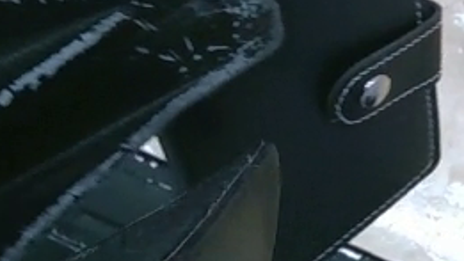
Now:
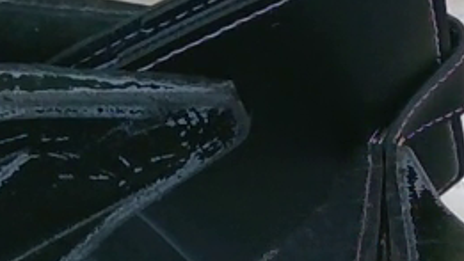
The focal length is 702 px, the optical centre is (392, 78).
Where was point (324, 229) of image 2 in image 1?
on the gripper
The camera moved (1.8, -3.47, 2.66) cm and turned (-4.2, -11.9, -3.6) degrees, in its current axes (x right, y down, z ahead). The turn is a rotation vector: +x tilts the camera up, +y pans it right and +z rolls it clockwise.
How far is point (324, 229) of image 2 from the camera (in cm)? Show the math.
Same point in image 1: it moves with the camera, so can't triangulate
Estimated depth ~ 9.7 cm
